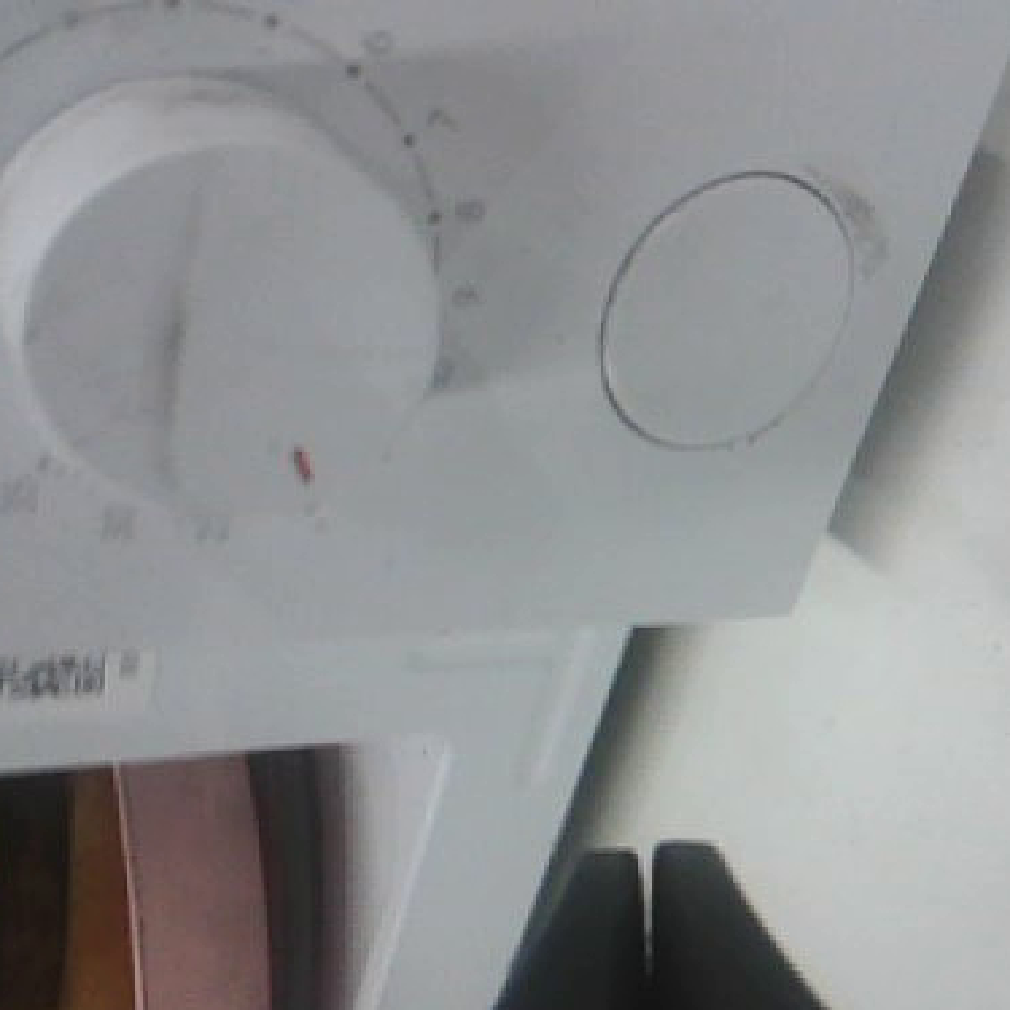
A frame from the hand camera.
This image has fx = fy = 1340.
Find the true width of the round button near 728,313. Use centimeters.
3.3 cm
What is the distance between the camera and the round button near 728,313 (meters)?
0.158 m
